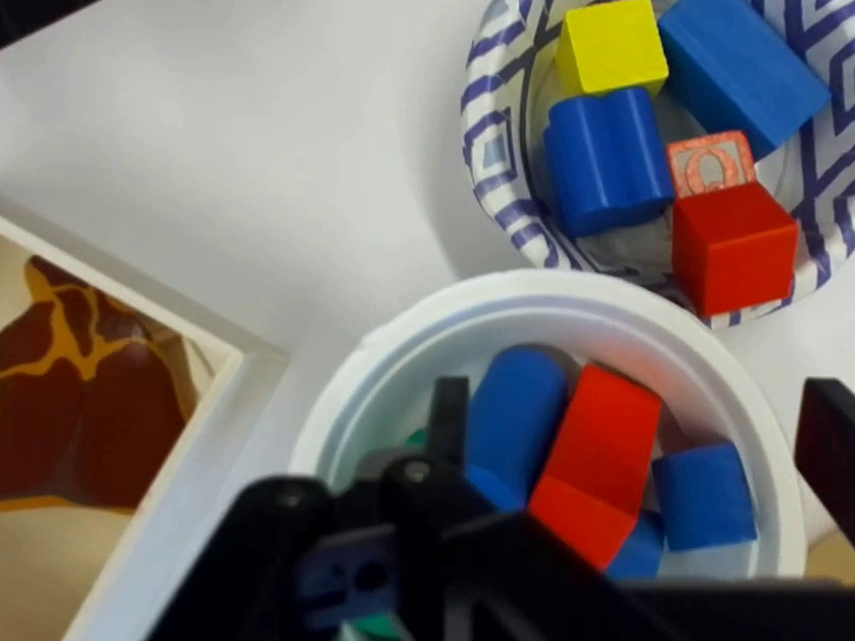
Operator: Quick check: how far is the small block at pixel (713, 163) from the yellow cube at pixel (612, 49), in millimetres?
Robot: ~52mm
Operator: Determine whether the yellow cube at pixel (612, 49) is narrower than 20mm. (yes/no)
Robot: no
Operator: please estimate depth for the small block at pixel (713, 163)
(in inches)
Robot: ~10.2in
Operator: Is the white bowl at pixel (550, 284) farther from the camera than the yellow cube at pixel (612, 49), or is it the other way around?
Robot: the yellow cube
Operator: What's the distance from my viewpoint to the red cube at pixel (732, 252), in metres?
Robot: ~0.230m
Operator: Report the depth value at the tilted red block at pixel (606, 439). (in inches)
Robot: ~8.5in
